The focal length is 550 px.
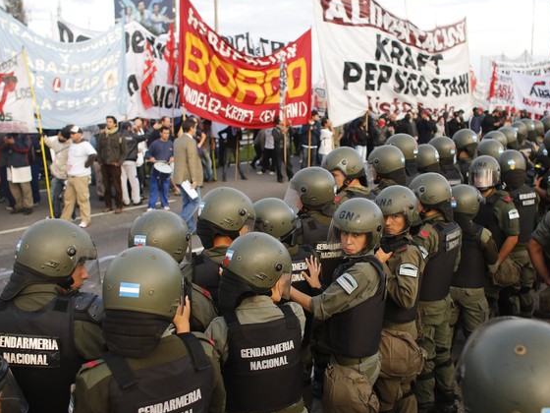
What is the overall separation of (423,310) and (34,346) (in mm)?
3397

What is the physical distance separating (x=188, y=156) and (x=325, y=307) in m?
8.48

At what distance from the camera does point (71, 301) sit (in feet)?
11.2

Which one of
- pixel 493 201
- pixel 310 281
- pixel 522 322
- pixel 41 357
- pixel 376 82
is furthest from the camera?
pixel 376 82

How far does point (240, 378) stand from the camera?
10.6ft

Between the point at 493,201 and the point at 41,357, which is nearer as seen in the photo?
the point at 41,357

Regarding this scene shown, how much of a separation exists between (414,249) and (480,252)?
1.60 metres

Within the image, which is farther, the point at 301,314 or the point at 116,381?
the point at 301,314

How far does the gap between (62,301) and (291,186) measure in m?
2.97

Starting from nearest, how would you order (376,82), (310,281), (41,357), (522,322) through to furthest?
(522,322), (41,357), (310,281), (376,82)

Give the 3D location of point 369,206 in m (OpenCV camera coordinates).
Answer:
(0.73, 0.00, 4.17)

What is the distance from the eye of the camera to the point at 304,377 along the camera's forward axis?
408 cm

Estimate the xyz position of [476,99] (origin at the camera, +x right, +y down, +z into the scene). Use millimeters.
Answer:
(13791, -7278, 36980)

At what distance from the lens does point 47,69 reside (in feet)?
40.1

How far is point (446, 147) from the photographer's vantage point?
29.8ft

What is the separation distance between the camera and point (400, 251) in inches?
179

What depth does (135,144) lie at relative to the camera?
49.0 ft

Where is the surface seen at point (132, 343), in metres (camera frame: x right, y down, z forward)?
(-0.66, 0.63, 2.58)

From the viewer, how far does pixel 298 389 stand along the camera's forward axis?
11.1 ft

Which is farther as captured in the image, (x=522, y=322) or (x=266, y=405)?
(x=266, y=405)

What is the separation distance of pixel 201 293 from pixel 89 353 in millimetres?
943

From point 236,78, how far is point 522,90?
433 inches

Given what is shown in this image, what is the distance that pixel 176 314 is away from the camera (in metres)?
3.06
